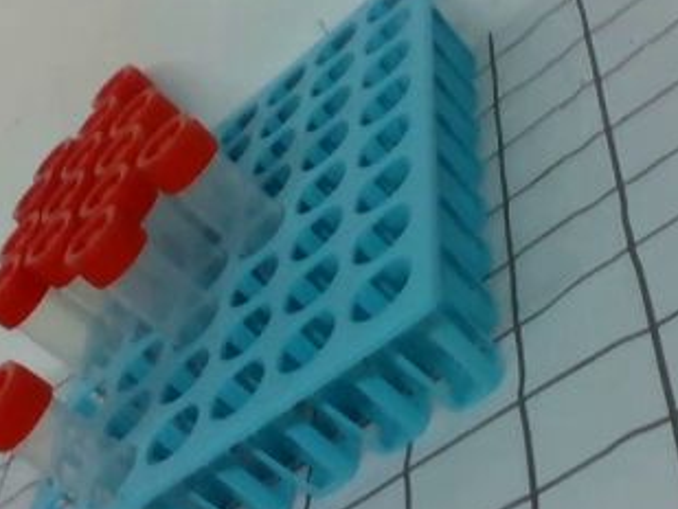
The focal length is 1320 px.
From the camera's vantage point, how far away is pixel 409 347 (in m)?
0.432

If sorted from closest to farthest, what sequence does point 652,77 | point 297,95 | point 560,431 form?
point 560,431
point 652,77
point 297,95

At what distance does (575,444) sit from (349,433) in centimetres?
9.0

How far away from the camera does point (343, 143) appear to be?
0.525 metres

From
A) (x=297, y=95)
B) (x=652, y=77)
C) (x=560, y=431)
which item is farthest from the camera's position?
(x=297, y=95)

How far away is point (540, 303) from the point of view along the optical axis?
454 mm

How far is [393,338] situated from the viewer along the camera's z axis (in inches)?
16.01

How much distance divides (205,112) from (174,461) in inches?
10.88

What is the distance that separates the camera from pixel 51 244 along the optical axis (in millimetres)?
524

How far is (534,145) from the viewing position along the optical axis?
20.87 inches

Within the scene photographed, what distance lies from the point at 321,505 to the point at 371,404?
4.6 centimetres

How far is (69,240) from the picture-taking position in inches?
20.43

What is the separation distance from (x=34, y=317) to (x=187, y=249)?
80 millimetres

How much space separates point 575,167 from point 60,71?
0.282 meters

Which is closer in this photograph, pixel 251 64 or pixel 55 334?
pixel 55 334

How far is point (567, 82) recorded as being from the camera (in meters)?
0.547

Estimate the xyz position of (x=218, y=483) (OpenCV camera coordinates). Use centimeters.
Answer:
(-4.2, 8.0, 46.0)

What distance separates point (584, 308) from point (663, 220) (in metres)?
0.039

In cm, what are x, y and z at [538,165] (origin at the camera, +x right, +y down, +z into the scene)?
(7.8, -3.5, 51.7)

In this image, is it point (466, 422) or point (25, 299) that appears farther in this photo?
point (25, 299)

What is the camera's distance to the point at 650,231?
439 millimetres

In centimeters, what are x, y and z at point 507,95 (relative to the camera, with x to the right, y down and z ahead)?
(7.3, -6.9, 57.4)

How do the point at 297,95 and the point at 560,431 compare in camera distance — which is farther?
the point at 297,95
